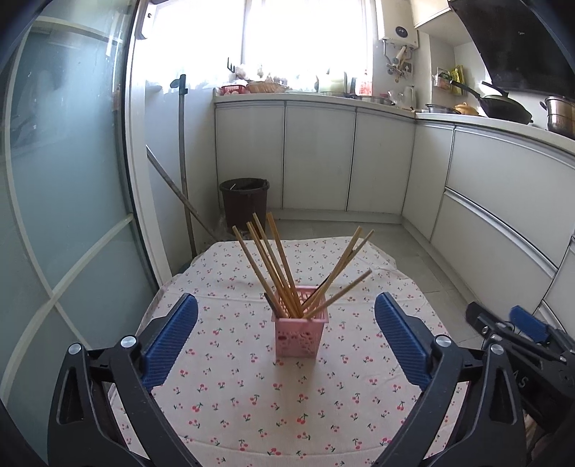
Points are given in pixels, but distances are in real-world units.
The point at (127, 174) is how far from the point at (348, 124)?
113.2cm
The point at (277, 47) is how far from the point at (330, 184)?
131.4cm
The point at (434, 118) is how far from the point at (427, 119)?
7.4cm
I'd like the distance from the camera to the point at (427, 119).
93.0cm
How far is the point at (434, 118) from me, looking through this camera?
86.2cm
Is the point at (330, 184) in excess of 60cm from the lens?
yes
